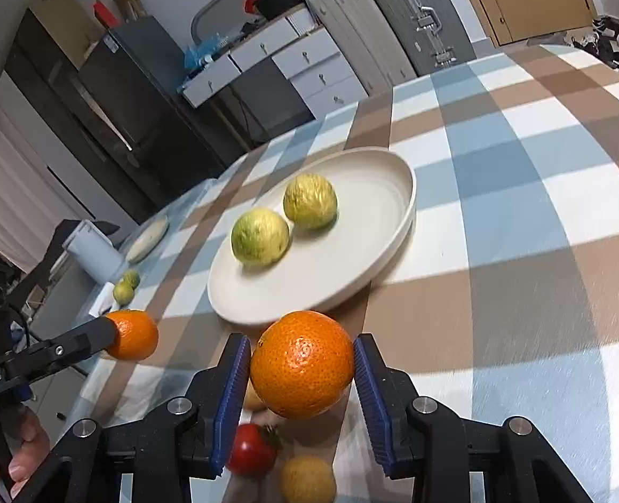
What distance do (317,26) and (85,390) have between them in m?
1.796

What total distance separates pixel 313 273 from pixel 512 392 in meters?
0.167

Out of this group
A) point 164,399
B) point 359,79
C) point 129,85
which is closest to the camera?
point 164,399

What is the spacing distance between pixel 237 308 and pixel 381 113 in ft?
1.079

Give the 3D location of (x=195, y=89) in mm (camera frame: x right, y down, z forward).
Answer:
(-689, -1003, 1744)

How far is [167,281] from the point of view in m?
0.417

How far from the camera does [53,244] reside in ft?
5.167

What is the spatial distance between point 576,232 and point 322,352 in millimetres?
162

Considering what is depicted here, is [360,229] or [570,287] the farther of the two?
[360,229]

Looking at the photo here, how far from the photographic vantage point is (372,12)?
128.9cm

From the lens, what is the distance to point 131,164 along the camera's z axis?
2344 millimetres

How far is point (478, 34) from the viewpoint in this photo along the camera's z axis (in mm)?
1592

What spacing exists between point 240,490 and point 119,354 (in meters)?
0.113

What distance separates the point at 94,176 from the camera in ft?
8.217

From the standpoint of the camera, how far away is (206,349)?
0.260 meters

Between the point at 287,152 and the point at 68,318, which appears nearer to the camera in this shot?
the point at 287,152

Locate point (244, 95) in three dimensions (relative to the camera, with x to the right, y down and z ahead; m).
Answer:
(-0.467, -1.138, 2.157)

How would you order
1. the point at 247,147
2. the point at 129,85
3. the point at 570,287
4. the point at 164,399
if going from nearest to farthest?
the point at 570,287 → the point at 164,399 → the point at 129,85 → the point at 247,147

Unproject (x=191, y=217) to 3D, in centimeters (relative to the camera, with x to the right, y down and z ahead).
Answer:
(-21.1, -6.2, 56.2)

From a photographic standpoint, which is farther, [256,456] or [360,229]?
[360,229]

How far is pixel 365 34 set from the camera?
4.548ft

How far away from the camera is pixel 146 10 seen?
1754mm

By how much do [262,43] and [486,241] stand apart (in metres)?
1.794
